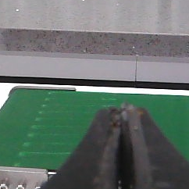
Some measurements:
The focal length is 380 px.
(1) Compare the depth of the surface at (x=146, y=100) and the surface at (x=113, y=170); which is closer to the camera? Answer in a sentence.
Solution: Weighing the surface at (x=146, y=100) against the surface at (x=113, y=170) for camera distance, the nearer is the surface at (x=113, y=170).
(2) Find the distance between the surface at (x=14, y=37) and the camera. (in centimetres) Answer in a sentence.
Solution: The estimated depth of the surface at (x=14, y=37) from the camera is 60.6 cm.
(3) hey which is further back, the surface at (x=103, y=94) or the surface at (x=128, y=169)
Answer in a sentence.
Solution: Of the surface at (x=103, y=94) and the surface at (x=128, y=169), the one sitting further away is the surface at (x=103, y=94).
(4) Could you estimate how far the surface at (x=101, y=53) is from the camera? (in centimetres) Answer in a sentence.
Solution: Looking through the camera, the surface at (x=101, y=53) is about 61.7 cm away.
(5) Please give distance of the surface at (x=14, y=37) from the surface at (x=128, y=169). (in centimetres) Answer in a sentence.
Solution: The distance separating the surface at (x=14, y=37) and the surface at (x=128, y=169) is roughly 53.1 cm.
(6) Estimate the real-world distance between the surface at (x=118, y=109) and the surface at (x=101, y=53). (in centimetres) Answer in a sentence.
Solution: The distance of the surface at (x=118, y=109) from the surface at (x=101, y=53) is about 50.1 cm.
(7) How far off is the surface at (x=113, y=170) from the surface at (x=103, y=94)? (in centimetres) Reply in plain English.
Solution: Straight-line distance, the surface at (x=103, y=94) to the surface at (x=113, y=170): 36.6 cm.
